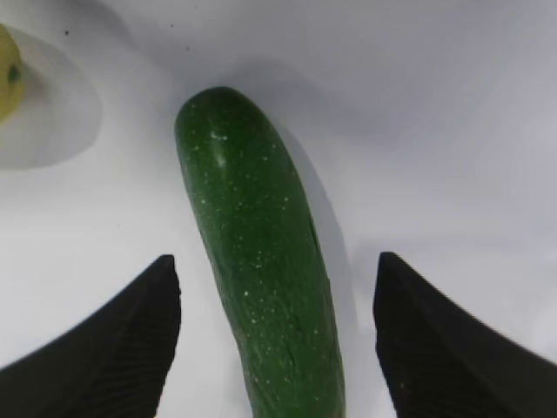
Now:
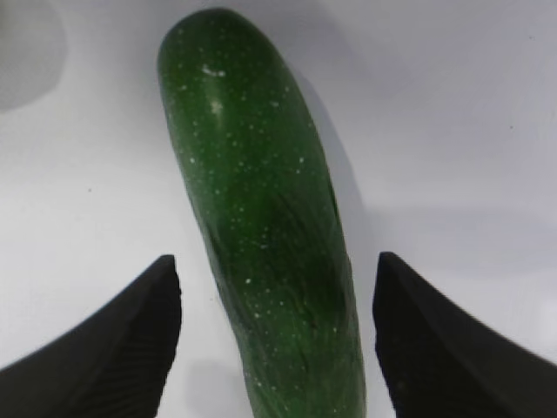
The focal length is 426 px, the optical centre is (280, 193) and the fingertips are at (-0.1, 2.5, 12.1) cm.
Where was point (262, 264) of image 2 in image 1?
[257, 279]
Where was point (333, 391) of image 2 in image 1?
[316, 382]
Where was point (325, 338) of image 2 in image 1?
[307, 338]
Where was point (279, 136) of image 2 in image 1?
[269, 182]
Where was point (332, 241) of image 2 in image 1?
[312, 262]
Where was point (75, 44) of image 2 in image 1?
[110, 113]
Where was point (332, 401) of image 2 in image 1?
[315, 391]
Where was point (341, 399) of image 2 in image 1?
[323, 389]
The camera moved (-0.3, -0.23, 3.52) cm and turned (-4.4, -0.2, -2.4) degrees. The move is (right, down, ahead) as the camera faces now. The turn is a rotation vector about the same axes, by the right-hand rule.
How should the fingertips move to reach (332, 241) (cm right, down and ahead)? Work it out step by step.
Match in image 1: (312, 262)
Lens distortion: small
With the camera's turn undone = (312, 262) rotated by (4.4, 0.2, 2.4) degrees = (311, 230)
Parallax in x = 311 - 332 = -21 px
Pixels from centre = 311 - 280 = 31 px
Depth = (focal length * move right - pixels from centre * move ahead) / parallax = (426 * (-0.3) - 31 * 3.52) / (-21) = (-127.8 - 109.12) / (-21) = -236.92 / (-21) = 11.3 cm
Right of the camera = (x - centre x) * depth / focal length = (332 - 280) * 11.3 / 426 = 1.4 cm
Down from the camera = (y - centre y) * depth / focal length = (241 - 193) * 11.3 / 426 = 1.3 cm
Offset = (right, down, depth) - fingertips = (1.4, 1.3, 11.3) - (-0.1, 2.5, 12.1) = (1.5, -1.2, -0.8) cm
Would closing now pinch that exact spot? maybe
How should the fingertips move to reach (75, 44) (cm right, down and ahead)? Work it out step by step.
Match in image 1: (110, 113)
Lens distortion: small
With the camera's turn undone = (110, 113) rotated by (4.4, 0.2, 2.4) degrees = (113, 72)
Parallax in x = 113 - 75 = 38 px
Pixels from centre = 113 - 280 = -167 px
Depth = (focal length * move right - pixels from centre * move ahead) / parallax = (426 * (-0.3) - (-167) * 3.52) / 38 = (-127.8 - (-587.84)) / 38 = 460.04 / 38 = 12.1 cm
Right of the camera = (x - centre x) * depth / focal length = (75 - 280) * 12.1 / 426 = -5.8 cm
Down from the camera = (y - centre y) * depth / focal length = (44 - 193) * 12.1 / 426 = -4.2 cm
Offset = (right, down, depth) - fingertips = (-5.8, -4.2, 12.1) - (-0.1, 2.5, 12.1) = (-5.7, -6.7, 0.0) cm
Would closing now pinch that exact spot? no
